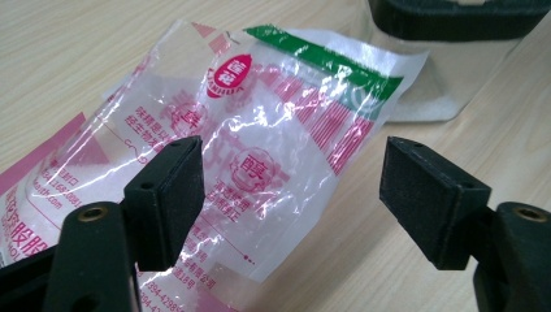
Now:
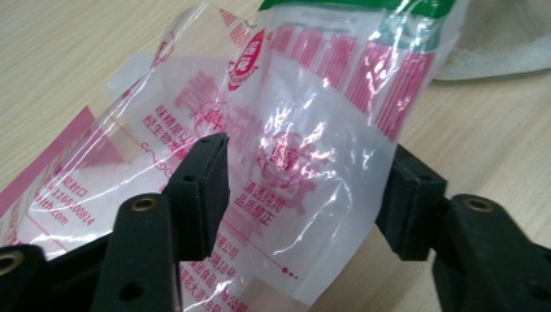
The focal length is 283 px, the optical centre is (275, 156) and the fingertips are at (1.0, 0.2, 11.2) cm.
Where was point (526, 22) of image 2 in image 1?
[433, 83]
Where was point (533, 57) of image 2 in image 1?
[433, 111]
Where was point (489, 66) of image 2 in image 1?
[404, 114]
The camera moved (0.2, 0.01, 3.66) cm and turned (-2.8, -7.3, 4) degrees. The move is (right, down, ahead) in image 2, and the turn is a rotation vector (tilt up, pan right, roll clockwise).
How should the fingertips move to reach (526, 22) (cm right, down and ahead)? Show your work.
Match in image 1: (433, 83)
Lens distortion: small
Without the rotation = (433, 83) rotated by (2.8, 7.3, -4) degrees = (480, 48)
Disparity in x = 480 - 526 = -46 px
Pixels from centre = 480 - 275 = 205 px
Depth = (focal length × move right - pixels from centre × move ahead) / disparity = (283 × 0.2 - 205 × 3.66) / (-46) = (56.6 - 750.3) / (-46) = -693.7 / (-46) = 15.1 cm
Right of the camera = (x - centre x) × depth / focal length = (526 - 275) × 15.1 / 283 = 13.4 cm
Down from the camera = (y - centre y) × depth / focal length = (22 - 156) × 15.1 / 283 = -7.1 cm
Offset = (right, down, depth) - fingertips = (13.4, -7.1, 15.1) - (1.0, 0.2, 11.2) = (12.4, -7.3, 3.9) cm
If I closed now, would that point be between the fingertips? no
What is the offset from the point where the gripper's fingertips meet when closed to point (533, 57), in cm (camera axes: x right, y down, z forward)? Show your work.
Match in image 1: (433, 111)
Lens distortion: small
Without the rotation = (433, 111) rotated by (2.8, 7.3, -4) degrees = (482, 79)
Disparity in x = 482 - 533 = -51 px
Pixels from centre = 482 - 275 = 207 px
Depth = (focal length × move right - pixels from centre × move ahead) / disparity = (283 × 0.2 - 207 × 3.66) / (-51) = (56.6 - 757.62) / (-51) = -701.02 / (-51) = 13.7 cm
Right of the camera = (x - centre x) × depth / focal length = (533 - 275) × 13.7 / 283 = 12.5 cm
Down from the camera = (y - centre y) × depth / focal length = (57 - 156) × 13.7 / 283 = -4.8 cm
Offset = (right, down, depth) - fingertips = (12.5, -4.8, 13.7) - (1.0, 0.2, 11.2) = (11.5, -5.0, 2.5) cm
If I closed now, would that point be between the fingertips? no
